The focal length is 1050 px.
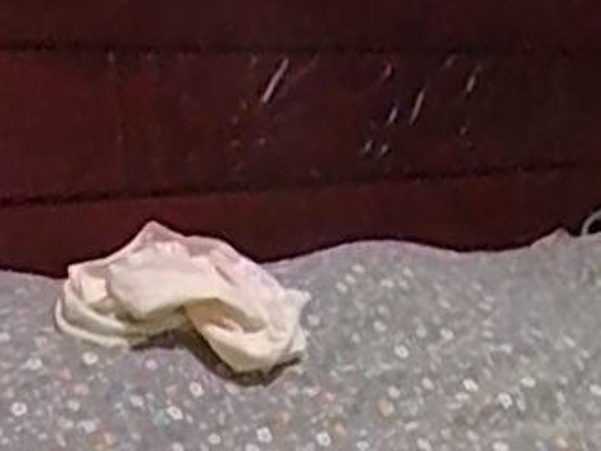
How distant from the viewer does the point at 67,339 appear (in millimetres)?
839

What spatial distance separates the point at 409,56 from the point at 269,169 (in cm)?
23.5

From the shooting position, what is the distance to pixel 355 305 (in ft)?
3.19

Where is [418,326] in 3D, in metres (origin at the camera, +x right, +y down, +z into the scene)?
(0.106, 0.091, 0.959)

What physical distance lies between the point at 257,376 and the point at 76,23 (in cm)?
42.6

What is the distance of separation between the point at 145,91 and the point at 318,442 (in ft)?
1.78

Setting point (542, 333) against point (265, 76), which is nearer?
point (542, 333)

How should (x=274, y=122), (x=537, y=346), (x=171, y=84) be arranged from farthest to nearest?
(x=274, y=122) > (x=171, y=84) > (x=537, y=346)

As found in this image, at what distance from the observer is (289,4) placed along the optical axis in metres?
1.25

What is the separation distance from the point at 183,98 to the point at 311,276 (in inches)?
13.18

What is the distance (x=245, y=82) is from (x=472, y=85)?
0.40 metres

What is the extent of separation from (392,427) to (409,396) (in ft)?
0.14

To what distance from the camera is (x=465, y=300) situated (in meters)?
1.02

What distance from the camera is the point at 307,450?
32.11 inches

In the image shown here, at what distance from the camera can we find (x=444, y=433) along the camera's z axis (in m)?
0.84

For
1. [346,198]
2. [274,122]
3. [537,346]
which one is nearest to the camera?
[537,346]

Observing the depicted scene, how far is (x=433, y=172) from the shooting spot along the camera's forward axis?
1575 millimetres

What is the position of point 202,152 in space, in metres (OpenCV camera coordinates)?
(-0.123, -0.091, 1.321)

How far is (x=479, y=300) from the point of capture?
1.03 m

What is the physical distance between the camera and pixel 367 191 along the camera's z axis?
1502 millimetres

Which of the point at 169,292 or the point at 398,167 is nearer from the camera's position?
the point at 169,292

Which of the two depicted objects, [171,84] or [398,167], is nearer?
[171,84]

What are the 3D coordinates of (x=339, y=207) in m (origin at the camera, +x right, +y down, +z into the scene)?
(0.054, -0.024, 1.499)
